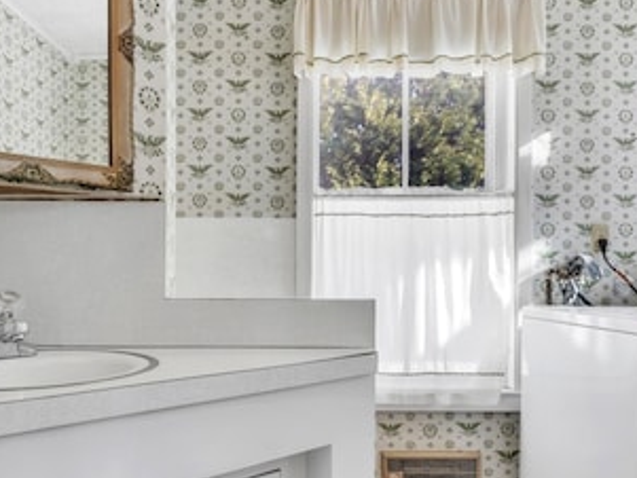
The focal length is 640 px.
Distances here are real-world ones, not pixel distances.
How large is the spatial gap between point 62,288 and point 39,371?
0.29 metres

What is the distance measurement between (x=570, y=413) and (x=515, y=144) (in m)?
1.16

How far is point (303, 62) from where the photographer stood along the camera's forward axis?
2.71m

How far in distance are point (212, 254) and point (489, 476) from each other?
5.02 ft

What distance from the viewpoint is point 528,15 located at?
9.27ft

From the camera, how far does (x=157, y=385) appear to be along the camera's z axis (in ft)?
3.53

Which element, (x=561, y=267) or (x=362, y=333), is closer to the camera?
(x=362, y=333)

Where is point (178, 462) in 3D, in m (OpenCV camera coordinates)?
(-0.25, 0.41, 1.11)

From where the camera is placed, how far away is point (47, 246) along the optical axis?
164cm

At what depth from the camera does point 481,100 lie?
2912mm

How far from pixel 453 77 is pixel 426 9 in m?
0.30

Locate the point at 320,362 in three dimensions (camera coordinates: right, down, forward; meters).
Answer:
(0.00, 0.27, 1.37)

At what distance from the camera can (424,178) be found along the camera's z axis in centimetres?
284

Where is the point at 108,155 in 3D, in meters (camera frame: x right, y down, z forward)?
(-0.53, -0.20, 1.58)

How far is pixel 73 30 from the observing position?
1.56 m

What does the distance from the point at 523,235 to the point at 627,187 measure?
496 mm

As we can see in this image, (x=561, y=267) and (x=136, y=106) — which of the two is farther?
(x=561, y=267)

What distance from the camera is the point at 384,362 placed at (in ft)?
8.84

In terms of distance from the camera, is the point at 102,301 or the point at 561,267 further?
the point at 561,267

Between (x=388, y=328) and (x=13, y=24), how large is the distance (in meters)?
1.81

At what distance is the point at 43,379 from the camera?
1408 mm
